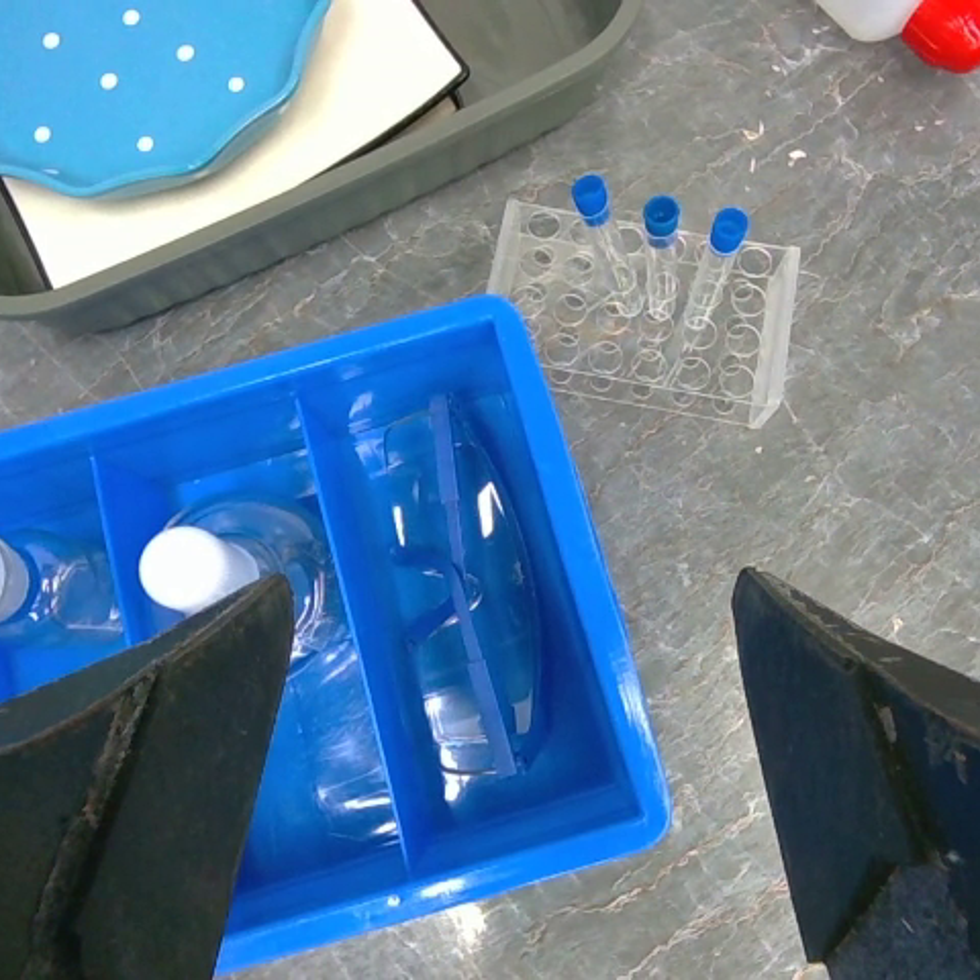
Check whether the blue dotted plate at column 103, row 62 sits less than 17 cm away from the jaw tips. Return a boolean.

false

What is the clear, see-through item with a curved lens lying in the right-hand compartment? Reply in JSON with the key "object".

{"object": "safety glasses"}

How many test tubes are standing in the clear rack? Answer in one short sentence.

There are three test tubes in the rack.

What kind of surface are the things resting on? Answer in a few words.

A grey, marble-patterned surface

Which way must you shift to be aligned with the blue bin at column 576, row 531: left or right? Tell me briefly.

Right for the blue bin at column 576, row 531.

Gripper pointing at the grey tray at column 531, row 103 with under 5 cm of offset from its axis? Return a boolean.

true

